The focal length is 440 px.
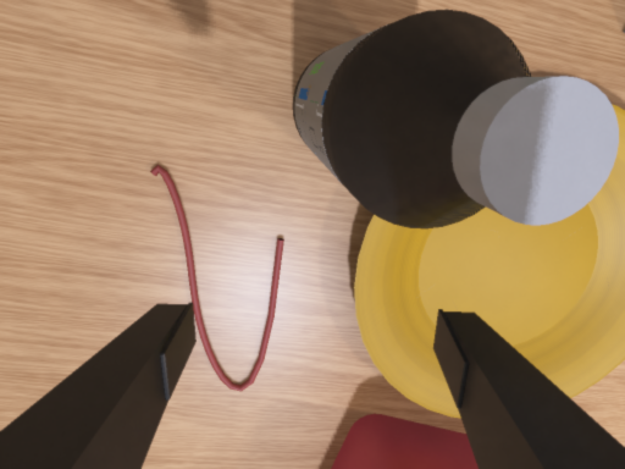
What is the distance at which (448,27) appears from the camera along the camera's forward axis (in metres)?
0.125

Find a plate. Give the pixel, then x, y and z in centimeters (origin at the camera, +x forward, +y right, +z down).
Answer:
(507,285), at (32.3, 14.2, 3.7)

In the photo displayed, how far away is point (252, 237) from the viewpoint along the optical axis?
289 millimetres

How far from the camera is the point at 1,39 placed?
0.235 metres

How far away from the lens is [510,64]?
0.116 metres

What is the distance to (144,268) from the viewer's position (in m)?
0.286

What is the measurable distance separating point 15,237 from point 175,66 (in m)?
0.143

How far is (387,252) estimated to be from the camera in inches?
11.37

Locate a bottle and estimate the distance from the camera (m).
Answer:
(419, 109), 0.113 m

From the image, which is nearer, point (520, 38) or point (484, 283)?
point (520, 38)

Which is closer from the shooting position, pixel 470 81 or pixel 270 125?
pixel 470 81

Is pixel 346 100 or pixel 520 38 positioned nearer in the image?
pixel 346 100

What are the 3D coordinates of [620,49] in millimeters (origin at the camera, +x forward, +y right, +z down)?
(282, 197, -118)

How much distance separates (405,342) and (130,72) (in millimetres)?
248

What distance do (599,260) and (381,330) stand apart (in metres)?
0.172

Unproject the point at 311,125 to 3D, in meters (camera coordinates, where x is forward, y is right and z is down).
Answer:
(0.185, 0.000, -0.046)

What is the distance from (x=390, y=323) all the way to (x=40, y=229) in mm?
232

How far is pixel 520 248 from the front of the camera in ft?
1.032

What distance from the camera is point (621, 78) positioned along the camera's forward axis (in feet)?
0.946
